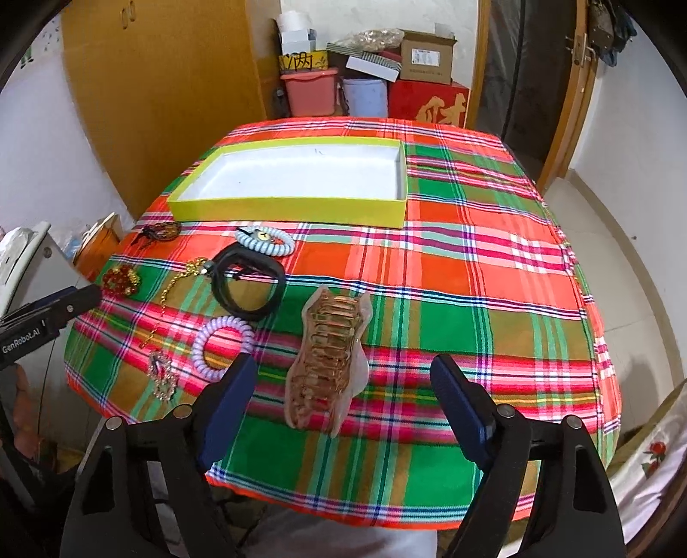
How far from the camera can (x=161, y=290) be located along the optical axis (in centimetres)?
22.3

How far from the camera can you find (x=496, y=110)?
4.081 feet

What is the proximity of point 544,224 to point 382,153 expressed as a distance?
0.23 m

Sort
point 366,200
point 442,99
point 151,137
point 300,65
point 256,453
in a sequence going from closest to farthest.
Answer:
point 256,453 < point 366,200 < point 151,137 < point 300,65 < point 442,99

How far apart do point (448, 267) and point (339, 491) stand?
7.65 inches

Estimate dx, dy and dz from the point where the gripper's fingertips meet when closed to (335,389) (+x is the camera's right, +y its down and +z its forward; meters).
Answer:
(-0.004, 0.016, 0.000)

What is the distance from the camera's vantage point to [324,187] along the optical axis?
29.6 centimetres

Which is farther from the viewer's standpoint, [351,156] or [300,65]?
[300,65]

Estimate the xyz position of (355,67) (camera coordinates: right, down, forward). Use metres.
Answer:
(0.056, -0.869, 0.771)

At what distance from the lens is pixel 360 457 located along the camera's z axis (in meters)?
0.14

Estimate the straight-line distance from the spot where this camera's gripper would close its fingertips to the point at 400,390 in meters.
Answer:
0.06

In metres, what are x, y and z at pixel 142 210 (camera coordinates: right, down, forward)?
(-0.956, -0.374, 0.960)

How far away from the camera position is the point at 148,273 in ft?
0.78

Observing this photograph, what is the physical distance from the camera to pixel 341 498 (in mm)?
119

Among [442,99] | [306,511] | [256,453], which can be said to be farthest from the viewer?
[442,99]

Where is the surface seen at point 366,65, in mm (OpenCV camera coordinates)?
(96, -878, 760)

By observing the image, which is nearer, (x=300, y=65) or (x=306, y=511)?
(x=306, y=511)

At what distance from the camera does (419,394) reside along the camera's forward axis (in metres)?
0.16

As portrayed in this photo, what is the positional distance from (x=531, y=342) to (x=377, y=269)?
0.481 ft

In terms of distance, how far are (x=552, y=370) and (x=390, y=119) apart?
1.626 ft

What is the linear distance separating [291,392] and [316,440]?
43mm

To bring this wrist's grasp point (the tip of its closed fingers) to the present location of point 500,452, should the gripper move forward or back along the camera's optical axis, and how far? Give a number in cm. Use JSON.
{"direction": "back", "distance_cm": 7.6}

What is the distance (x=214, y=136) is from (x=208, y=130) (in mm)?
34

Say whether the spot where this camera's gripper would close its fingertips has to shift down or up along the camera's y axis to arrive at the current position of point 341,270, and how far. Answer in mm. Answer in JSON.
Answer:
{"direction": "up", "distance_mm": 52}

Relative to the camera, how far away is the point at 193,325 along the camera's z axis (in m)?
0.20

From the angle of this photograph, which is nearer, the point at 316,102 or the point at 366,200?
the point at 366,200

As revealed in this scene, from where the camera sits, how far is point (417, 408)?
15.2cm
